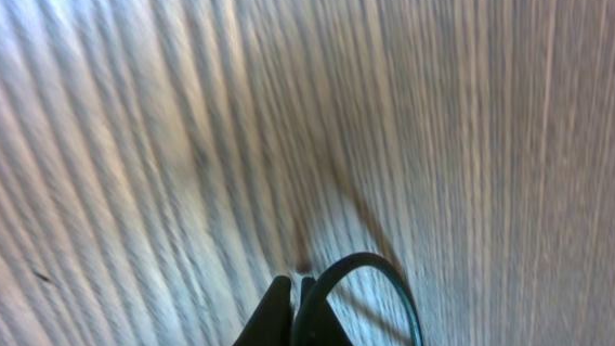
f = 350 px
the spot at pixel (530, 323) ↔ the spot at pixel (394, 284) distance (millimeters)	49
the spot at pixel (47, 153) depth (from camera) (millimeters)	87
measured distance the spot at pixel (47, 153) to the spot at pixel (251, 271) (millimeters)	63
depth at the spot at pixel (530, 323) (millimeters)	114
